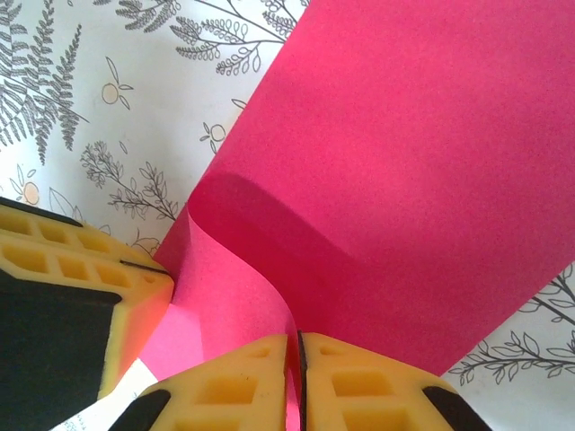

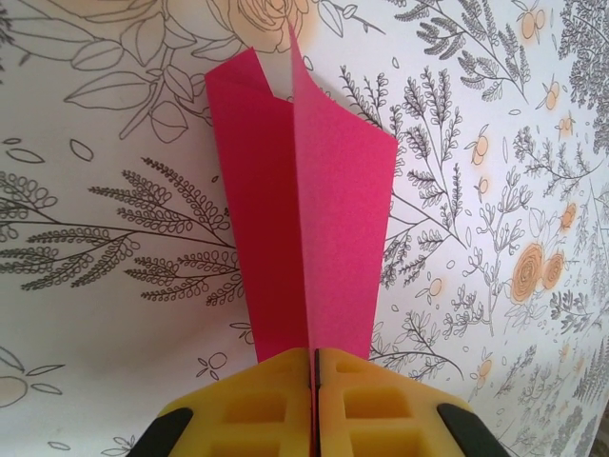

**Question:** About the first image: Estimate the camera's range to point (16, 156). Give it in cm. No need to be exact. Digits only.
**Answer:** 16

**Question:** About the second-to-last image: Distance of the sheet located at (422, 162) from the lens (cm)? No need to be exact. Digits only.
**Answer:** 9

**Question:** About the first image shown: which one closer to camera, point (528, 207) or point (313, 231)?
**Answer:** point (528, 207)

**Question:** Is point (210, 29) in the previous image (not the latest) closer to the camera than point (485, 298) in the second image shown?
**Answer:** Yes

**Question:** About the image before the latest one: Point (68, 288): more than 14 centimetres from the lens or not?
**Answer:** No

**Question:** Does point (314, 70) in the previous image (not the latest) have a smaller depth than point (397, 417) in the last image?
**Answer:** No

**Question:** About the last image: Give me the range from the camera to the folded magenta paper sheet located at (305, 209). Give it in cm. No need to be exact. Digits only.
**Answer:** 11

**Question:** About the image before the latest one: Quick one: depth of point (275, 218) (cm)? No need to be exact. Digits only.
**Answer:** 11

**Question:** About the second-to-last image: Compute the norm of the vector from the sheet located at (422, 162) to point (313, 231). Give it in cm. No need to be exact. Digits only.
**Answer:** 4

